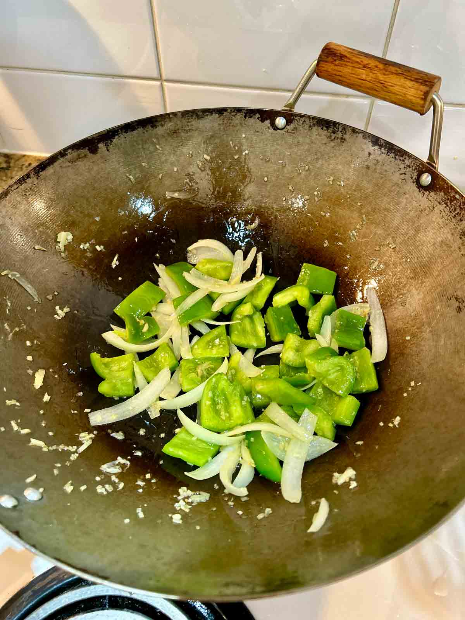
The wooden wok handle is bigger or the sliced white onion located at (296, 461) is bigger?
the wooden wok handle
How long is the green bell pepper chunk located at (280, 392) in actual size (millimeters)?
49 millimeters
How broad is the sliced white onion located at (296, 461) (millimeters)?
14 millimeters
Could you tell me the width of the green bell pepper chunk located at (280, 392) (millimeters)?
19 millimeters
